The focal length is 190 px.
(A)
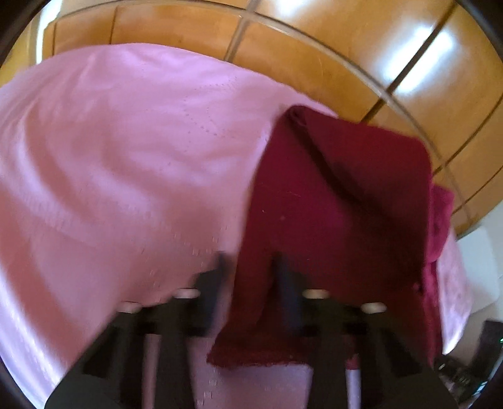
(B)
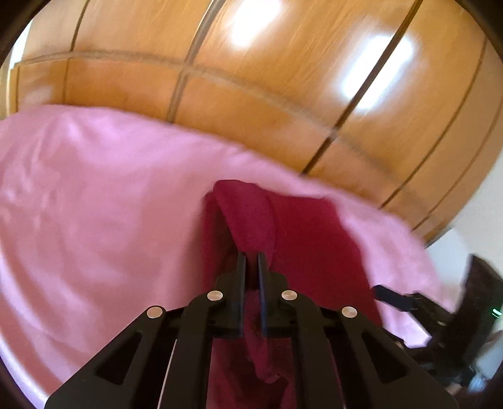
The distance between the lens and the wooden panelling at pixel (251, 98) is 38.1cm.
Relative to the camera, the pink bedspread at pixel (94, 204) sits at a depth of 17.6cm.
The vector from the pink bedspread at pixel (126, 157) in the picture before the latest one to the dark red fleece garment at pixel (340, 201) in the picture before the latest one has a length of 19.6cm.
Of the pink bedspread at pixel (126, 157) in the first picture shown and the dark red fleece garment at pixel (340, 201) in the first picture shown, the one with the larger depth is the dark red fleece garment.
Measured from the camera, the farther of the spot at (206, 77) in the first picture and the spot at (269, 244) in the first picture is the spot at (206, 77) in the first picture.
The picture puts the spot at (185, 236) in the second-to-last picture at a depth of 11.5cm.
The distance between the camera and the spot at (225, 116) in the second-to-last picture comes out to 19.9cm.
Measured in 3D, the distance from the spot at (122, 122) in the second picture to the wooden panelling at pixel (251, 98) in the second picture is 27.9cm.
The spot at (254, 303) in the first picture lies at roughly 10.9cm from the camera.
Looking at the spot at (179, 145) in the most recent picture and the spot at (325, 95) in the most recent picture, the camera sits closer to the spot at (179, 145) in the most recent picture.
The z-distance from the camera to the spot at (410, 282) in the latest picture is 38.7cm.
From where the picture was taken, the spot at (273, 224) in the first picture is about 14.3cm away.
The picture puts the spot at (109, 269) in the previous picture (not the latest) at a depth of 8.4cm.
